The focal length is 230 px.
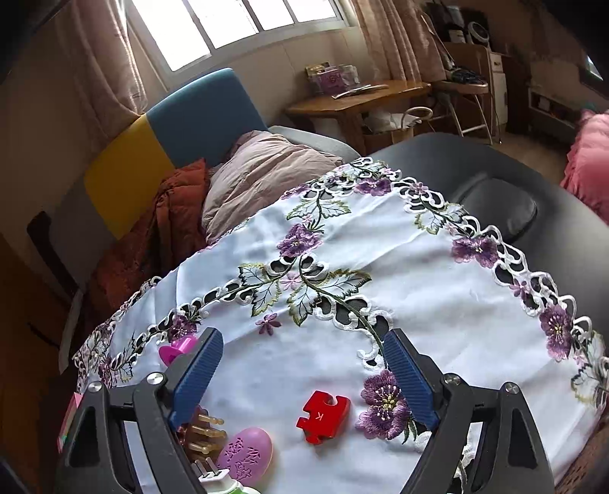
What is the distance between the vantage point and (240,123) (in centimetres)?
72.6

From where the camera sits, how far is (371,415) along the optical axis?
0.154 metres

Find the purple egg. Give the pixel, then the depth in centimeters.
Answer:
(246, 452), 14.1 centimeters

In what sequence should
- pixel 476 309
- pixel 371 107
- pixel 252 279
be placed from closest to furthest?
pixel 476 309
pixel 252 279
pixel 371 107

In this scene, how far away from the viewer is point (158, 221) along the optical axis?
0.517m

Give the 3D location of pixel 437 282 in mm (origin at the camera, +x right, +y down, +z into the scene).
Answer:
(134, 17, 206)

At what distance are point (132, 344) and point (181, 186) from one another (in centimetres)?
43.9

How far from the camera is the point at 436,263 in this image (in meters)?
0.219

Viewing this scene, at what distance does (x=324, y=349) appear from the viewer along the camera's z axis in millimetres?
210

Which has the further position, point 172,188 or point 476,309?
point 172,188

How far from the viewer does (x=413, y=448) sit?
0.122 meters

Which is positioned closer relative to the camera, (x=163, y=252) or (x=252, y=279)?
(x=252, y=279)

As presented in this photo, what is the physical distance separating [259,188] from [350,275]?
0.319 meters

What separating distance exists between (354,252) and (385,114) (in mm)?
789

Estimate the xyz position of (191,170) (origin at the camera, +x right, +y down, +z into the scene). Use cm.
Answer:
(-33.4, -28.7, 60.1)

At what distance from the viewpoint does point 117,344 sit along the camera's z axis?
12.59 inches

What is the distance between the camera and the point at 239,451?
0.142m

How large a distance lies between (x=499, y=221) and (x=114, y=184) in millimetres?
1086
